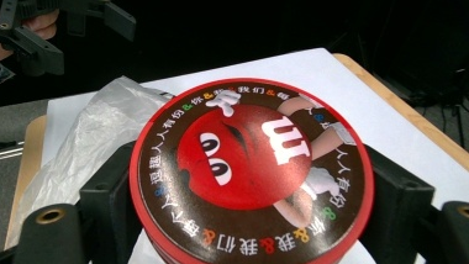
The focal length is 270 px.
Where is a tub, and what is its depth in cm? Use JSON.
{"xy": [252, 173], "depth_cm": 5.9}
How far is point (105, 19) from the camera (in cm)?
31.9
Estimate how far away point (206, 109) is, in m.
0.07
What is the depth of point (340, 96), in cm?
43.1
